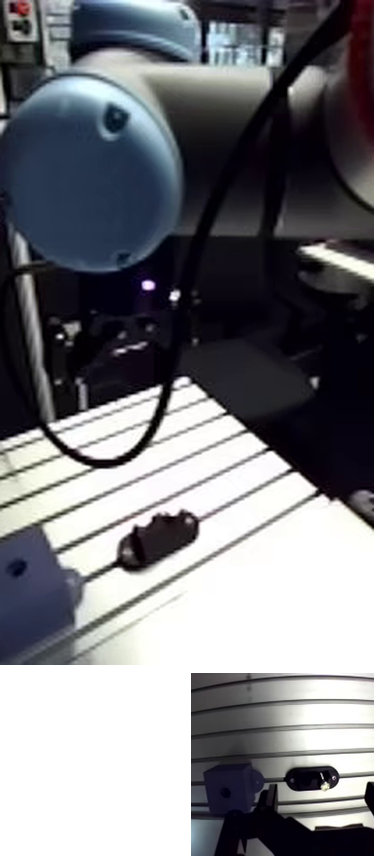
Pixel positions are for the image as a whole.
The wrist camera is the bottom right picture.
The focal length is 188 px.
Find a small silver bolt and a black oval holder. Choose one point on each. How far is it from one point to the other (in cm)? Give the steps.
Small silver bolt: pixel (324, 786), depth ≈ 32.1 cm
Black oval holder: pixel (312, 778), depth ≈ 35.0 cm
Gap across the image ≈ 2.2 cm
Depth gap = 35.0 − 32.1 = 2.9 cm
Distance = √(gap across the image² + depth gap²) = √(2.2² + 2.9²) = 3.6 cm
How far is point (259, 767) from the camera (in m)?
0.366
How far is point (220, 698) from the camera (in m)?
0.340
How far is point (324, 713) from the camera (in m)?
0.347
